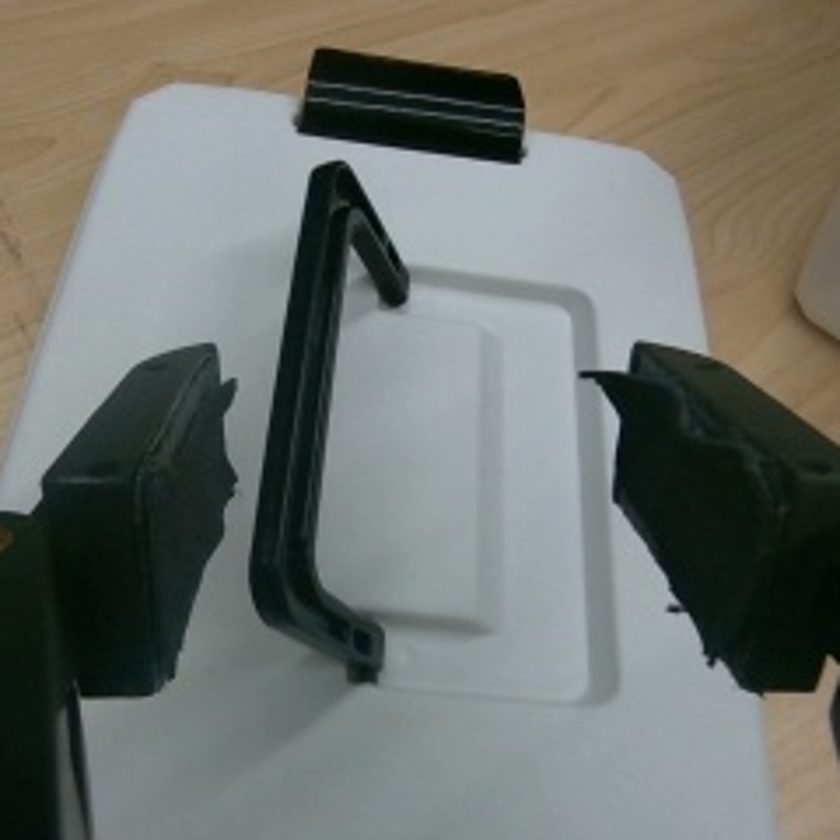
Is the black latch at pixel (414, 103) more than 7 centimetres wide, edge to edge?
no
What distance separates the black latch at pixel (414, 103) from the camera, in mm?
~231 millimetres
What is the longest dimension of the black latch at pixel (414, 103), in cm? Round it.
~7 centimetres
